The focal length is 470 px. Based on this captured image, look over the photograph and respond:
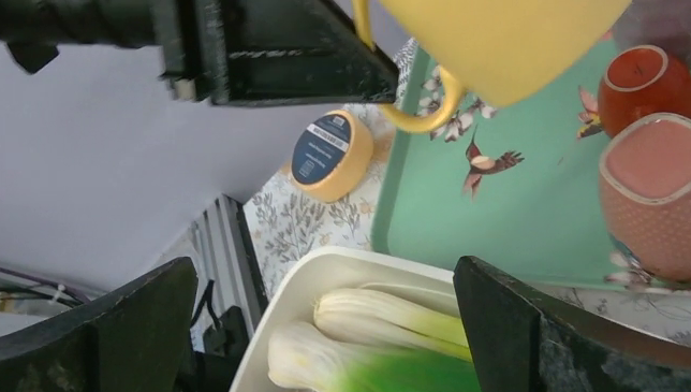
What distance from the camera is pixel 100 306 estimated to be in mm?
98

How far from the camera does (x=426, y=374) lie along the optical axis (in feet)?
1.001

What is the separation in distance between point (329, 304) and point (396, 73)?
262mm

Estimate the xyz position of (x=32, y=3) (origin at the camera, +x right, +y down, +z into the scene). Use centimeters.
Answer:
(-14.1, -8.6, 20.3)

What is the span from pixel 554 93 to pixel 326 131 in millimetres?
251

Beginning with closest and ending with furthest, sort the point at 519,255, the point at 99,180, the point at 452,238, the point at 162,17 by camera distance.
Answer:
1. the point at 162,17
2. the point at 519,255
3. the point at 452,238
4. the point at 99,180

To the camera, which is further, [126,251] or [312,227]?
[126,251]

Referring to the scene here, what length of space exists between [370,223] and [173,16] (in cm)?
32.2

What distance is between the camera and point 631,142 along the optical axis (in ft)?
0.856

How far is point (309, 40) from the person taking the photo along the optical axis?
8.17 inches

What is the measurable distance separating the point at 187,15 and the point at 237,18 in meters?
0.022

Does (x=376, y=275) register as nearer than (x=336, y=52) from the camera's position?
No

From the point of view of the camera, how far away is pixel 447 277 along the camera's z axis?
0.326 metres

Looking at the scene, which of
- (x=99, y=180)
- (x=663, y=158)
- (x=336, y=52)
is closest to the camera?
(x=336, y=52)

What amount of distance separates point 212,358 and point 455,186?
31.2 cm

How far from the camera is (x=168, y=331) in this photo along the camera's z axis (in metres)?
0.123

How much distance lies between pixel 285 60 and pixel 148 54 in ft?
1.374

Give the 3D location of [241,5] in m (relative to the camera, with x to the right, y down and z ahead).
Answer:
(-0.045, -0.082, 0.201)

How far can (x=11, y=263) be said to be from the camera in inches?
26.78

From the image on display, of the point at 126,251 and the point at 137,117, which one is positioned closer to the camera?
the point at 137,117

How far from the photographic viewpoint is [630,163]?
257mm

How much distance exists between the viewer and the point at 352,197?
0.541 m

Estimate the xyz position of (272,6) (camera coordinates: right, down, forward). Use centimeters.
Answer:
(-3.2, -8.2, 20.1)
